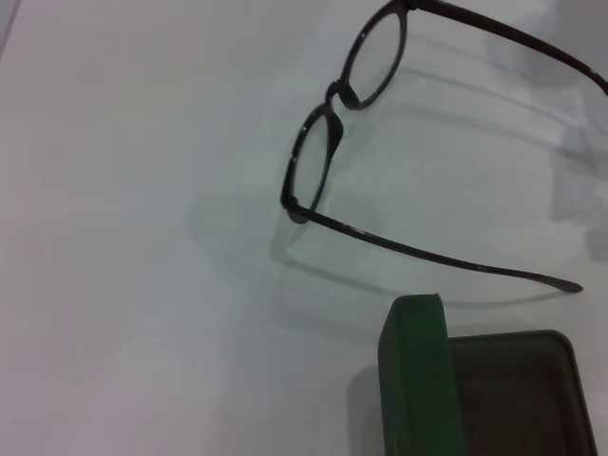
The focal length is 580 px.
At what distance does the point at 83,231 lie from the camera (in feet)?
1.16

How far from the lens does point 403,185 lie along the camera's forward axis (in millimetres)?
323

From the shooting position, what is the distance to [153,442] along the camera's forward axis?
0.29 metres

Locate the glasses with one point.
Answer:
(328, 142)

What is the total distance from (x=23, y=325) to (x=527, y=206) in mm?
284

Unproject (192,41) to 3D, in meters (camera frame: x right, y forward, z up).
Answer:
(-0.074, 0.409, 0.133)

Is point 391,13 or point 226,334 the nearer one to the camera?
point 226,334

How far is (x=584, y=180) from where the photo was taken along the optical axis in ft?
0.99

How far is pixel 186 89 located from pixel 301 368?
0.679 feet

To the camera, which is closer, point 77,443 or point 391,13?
point 77,443

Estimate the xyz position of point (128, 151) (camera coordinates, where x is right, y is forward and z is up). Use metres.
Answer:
(-0.109, 0.375, 0.051)

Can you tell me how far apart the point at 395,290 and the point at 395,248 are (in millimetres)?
24

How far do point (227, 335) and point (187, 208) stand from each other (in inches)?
3.36

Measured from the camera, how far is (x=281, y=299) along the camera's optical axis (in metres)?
0.31

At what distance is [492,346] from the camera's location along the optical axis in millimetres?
259

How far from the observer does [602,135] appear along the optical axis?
0.31 metres

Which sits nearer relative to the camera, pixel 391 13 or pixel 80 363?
pixel 80 363

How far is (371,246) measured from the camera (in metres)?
0.31
